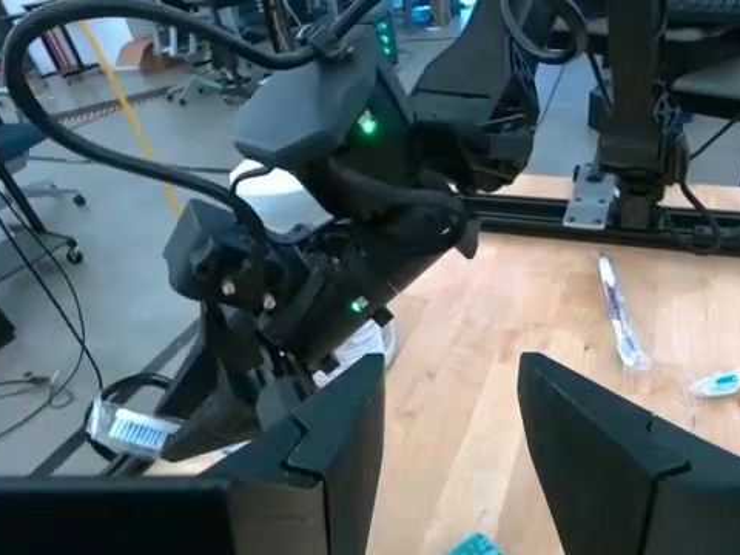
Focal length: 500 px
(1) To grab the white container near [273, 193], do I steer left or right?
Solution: left
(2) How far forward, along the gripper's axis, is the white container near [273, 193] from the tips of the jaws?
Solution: around 26.6 cm
